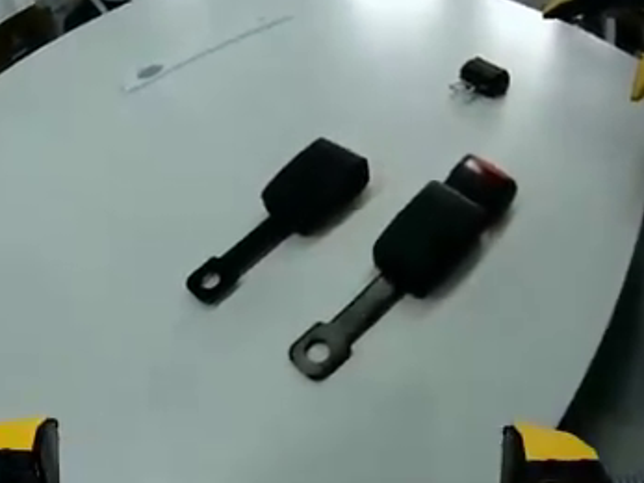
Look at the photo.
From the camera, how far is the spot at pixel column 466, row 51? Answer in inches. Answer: 18.5 inches
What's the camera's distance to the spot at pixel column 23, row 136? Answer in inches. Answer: 16.4 inches
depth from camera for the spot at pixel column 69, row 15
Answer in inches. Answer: 68.1 inches
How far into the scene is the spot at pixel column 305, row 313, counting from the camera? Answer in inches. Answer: 9.9 inches
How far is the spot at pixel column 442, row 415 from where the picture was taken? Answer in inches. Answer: 8.1 inches
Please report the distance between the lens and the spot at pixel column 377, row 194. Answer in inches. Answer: 12.3 inches
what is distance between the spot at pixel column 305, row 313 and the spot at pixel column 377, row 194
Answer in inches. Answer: 4.6 inches
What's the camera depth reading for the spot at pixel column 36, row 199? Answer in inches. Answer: 13.1 inches
